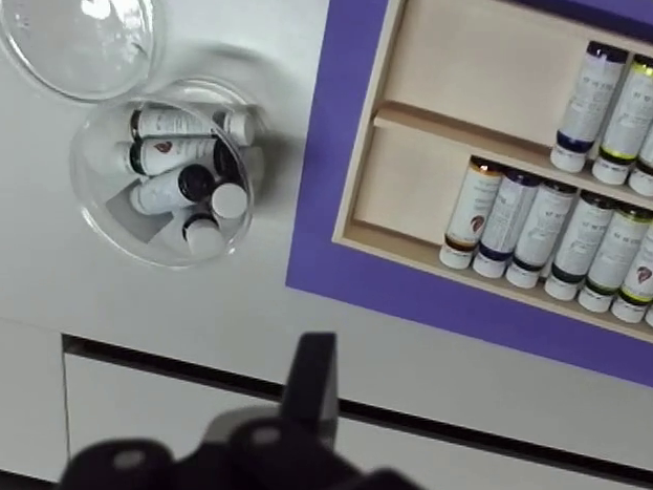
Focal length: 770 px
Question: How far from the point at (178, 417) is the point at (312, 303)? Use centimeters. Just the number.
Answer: 17.9

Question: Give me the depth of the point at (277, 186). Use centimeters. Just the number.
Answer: 55.4

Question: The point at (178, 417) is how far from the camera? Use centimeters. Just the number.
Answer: 67.8

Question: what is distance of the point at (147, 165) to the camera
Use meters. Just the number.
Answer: 0.517

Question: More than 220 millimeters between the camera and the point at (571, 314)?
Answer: yes

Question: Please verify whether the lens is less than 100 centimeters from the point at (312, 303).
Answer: yes

